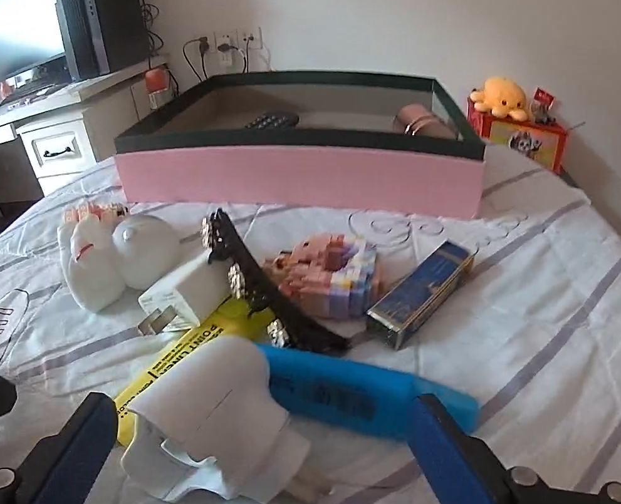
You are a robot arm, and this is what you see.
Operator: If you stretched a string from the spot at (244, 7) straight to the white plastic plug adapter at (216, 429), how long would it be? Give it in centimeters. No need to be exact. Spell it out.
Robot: one hundred forty centimetres
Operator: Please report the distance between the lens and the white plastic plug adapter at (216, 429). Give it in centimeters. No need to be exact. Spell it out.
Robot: ten centimetres
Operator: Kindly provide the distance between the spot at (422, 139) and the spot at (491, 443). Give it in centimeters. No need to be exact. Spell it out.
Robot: nineteen centimetres
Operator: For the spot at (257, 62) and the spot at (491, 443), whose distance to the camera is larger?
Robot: the spot at (257, 62)
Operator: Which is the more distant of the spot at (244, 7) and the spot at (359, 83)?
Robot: the spot at (244, 7)
